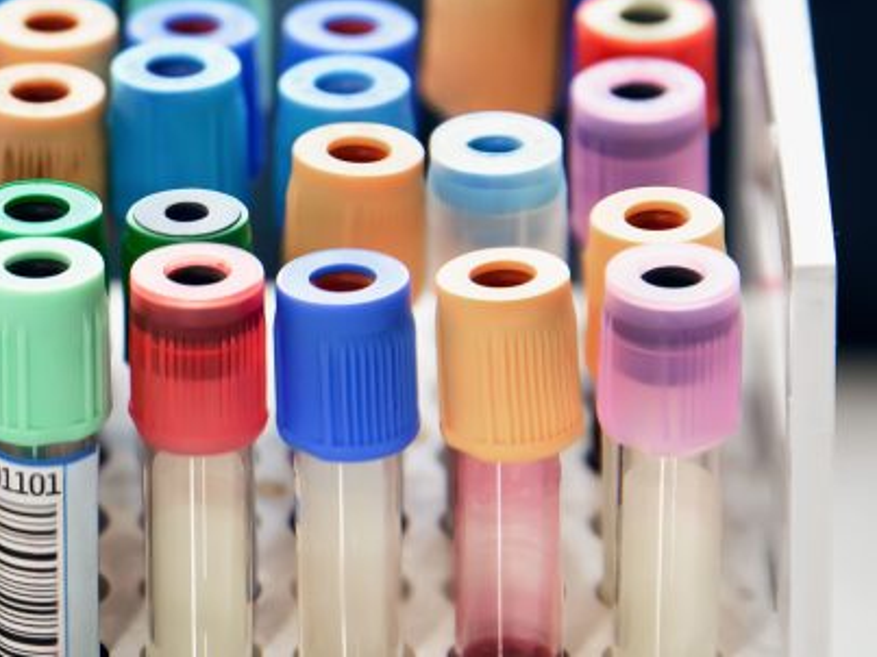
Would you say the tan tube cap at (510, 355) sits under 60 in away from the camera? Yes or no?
Yes
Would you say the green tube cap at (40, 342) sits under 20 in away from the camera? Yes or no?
No
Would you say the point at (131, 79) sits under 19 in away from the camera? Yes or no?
No
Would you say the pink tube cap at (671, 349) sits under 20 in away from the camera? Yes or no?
No
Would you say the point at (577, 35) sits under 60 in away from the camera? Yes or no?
Yes
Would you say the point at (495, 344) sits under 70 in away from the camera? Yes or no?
Yes
